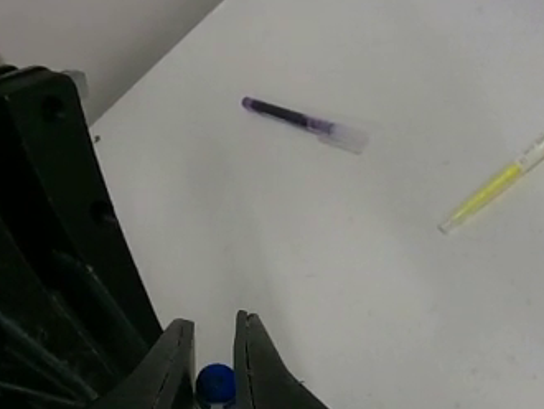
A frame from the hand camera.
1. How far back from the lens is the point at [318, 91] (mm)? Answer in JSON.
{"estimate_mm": 508}
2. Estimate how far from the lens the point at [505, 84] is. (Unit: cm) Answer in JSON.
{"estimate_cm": 40.4}
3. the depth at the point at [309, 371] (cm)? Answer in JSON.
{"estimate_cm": 39.6}
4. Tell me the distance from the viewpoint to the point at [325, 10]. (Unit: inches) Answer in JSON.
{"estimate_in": 21.6}
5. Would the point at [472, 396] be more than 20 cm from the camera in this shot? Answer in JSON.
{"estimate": true}
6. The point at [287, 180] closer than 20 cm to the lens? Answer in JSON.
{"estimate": false}
